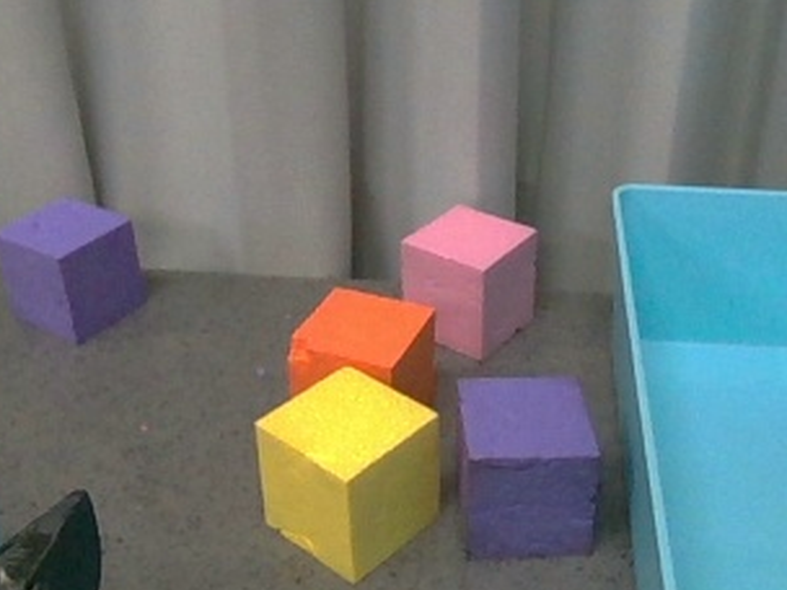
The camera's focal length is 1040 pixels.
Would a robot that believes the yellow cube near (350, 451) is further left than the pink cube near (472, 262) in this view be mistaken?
no
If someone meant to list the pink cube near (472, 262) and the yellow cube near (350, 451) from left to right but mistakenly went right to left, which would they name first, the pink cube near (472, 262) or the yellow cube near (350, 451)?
the pink cube
